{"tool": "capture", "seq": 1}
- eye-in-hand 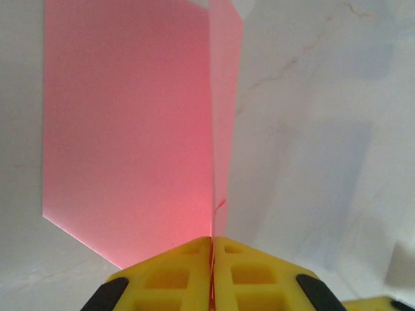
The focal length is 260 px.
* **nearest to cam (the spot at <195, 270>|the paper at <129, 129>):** the spot at <195, 270>
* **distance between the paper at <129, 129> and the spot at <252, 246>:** 13 cm
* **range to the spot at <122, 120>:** 11 cm
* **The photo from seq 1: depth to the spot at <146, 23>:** 11 cm
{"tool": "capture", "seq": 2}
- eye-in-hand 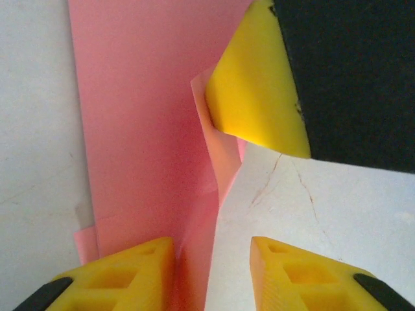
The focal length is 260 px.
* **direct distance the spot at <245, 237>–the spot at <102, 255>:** 6 cm
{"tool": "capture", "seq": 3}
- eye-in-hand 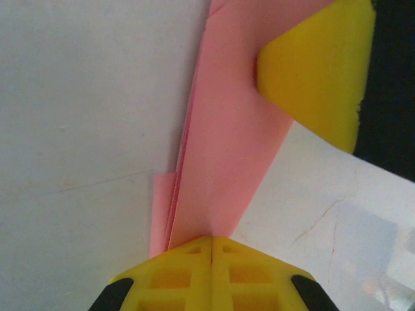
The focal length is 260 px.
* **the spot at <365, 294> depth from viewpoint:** 21 cm
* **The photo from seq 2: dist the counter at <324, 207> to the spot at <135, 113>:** 12 cm
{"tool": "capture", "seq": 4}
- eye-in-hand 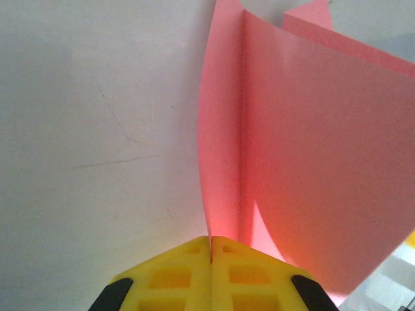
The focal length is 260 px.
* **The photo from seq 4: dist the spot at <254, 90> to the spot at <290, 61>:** 2 cm
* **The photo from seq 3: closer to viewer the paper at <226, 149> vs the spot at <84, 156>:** the spot at <84, 156>
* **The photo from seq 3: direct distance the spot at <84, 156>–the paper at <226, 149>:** 4 cm
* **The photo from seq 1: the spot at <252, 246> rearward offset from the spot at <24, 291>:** 9 cm
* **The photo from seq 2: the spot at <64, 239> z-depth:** 8 cm
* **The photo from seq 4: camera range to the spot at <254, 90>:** 10 cm
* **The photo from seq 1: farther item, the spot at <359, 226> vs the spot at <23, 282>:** the spot at <359, 226>
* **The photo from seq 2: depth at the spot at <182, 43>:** 11 cm
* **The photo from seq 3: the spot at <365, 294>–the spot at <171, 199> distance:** 22 cm
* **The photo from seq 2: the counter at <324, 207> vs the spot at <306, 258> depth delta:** 8 cm
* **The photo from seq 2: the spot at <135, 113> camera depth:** 10 cm
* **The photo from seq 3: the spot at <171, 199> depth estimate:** 8 cm
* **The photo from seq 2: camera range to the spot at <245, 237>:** 12 cm
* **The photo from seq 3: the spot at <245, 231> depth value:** 10 cm
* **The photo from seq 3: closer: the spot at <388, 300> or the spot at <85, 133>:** the spot at <85, 133>
